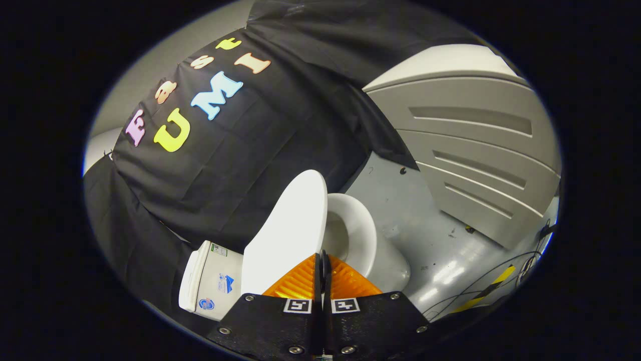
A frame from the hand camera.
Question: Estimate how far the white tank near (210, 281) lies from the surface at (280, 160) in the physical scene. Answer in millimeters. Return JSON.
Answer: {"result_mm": 877}

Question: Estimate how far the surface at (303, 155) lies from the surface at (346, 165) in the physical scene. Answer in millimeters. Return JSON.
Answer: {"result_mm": 321}

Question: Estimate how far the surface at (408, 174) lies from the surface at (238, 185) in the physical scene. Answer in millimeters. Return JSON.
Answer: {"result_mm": 1013}

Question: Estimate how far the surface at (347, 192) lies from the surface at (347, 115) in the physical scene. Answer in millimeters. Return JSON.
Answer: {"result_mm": 634}

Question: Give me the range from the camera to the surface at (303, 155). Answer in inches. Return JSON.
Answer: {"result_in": 41.5}

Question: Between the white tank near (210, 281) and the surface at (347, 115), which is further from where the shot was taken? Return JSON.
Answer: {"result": "surface at (347, 115)"}

